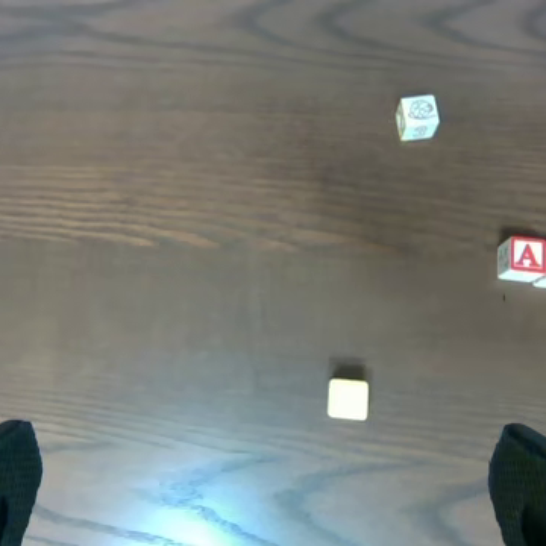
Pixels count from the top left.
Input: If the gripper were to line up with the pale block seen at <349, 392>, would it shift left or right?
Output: right
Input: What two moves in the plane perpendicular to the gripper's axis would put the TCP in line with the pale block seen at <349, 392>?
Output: right by 7.1 cm, then down by 18.6 cm
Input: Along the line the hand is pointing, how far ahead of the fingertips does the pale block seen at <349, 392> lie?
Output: about 24.1 cm
